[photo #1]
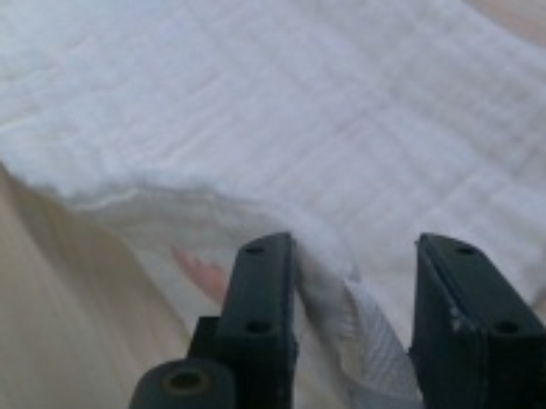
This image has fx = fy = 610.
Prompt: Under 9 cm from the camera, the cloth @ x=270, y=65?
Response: No

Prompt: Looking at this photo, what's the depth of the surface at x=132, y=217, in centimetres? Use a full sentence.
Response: From the viewpoint of this photo, the surface at x=132, y=217 is 15.1 cm away.

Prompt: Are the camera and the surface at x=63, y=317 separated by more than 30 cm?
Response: No

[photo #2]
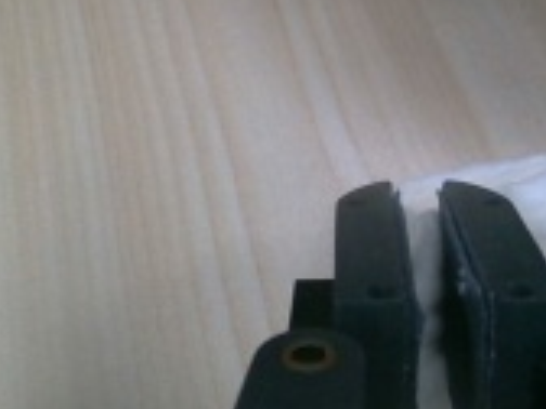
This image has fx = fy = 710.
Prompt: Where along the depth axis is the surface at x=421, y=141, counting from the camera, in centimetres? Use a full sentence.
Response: The camera's distance to the surface at x=421, y=141 comes out to 12.2 cm.

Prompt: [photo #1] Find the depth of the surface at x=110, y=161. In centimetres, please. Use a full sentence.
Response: In camera coordinates, the surface at x=110, y=161 has a depth of 17.8 cm.

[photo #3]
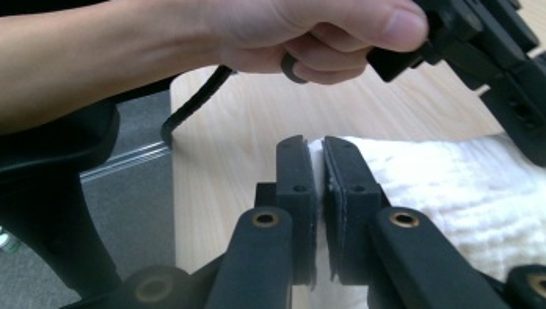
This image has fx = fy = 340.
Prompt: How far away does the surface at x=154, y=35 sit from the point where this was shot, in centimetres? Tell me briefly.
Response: The depth of the surface at x=154, y=35 is 19.8 cm.

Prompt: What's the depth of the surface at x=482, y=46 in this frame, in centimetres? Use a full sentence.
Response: The distance from the camera to the surface at x=482, y=46 is 12.6 cm.

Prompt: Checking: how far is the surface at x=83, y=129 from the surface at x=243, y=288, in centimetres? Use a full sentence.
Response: In the real scene, the surface at x=83, y=129 and the surface at x=243, y=288 are separated by 29.0 cm, point to point.

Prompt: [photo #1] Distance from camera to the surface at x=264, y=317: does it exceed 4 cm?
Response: Yes

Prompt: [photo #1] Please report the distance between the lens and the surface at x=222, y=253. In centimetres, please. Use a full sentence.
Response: Relative to the camera, the surface at x=222, y=253 sits at a depth of 14.1 cm.

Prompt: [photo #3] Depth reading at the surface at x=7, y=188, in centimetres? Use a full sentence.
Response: The picture puts the surface at x=7, y=188 at a depth of 28.0 cm.

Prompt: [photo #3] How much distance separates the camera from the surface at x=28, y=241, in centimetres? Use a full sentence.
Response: The surface at x=28, y=241 appears at a camera distance of 36.6 cm.

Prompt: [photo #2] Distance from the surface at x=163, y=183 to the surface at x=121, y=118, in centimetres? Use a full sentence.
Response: A straight line from the surface at x=121, y=118 to the surface at x=163, y=183 would be 2.0 cm long.

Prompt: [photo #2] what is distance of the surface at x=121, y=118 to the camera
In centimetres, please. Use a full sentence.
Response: Relative to the camera, the surface at x=121, y=118 sits at a depth of 14.6 cm.

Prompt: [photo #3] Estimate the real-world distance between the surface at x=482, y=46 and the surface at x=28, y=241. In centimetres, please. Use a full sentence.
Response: The distance from the surface at x=482, y=46 to the surface at x=28, y=241 is 43.3 cm.

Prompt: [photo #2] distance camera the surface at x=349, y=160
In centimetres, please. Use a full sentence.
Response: Measured from the camera, the surface at x=349, y=160 is 12.7 cm away.

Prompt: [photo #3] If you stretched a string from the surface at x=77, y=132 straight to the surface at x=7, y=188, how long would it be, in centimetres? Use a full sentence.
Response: As the crow flies, the surface at x=77, y=132 to the surface at x=7, y=188 is 6.8 cm.

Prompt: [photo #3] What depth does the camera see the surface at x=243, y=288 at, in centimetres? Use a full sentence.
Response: Seen from the camera, the surface at x=243, y=288 lies at a depth of 5.5 cm.

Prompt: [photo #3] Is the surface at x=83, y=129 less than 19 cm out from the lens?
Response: No

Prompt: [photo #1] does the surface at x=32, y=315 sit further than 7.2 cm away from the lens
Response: Yes

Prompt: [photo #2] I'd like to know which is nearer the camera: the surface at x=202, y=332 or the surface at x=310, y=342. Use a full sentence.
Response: Of the surface at x=310, y=342 and the surface at x=202, y=332, the one nearer the lens is the surface at x=310, y=342.

